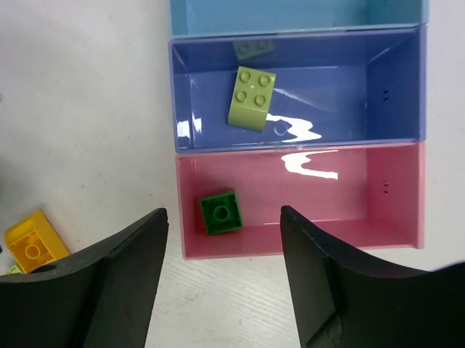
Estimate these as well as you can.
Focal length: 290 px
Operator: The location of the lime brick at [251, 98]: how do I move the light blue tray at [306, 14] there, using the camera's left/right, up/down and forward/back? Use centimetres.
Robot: 4.9 centimetres left; 7.8 centimetres down; 1.4 centimetres back
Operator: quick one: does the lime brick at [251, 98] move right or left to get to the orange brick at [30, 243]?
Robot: left
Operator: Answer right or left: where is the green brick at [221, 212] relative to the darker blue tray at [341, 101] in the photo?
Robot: left
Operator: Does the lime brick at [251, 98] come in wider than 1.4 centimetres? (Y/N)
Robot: Y
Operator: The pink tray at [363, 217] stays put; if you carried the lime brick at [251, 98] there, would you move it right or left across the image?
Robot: right
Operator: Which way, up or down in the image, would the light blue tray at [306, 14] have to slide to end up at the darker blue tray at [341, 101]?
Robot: down
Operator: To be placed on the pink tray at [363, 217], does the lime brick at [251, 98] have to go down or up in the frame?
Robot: down
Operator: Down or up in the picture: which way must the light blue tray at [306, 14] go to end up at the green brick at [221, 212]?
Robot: down
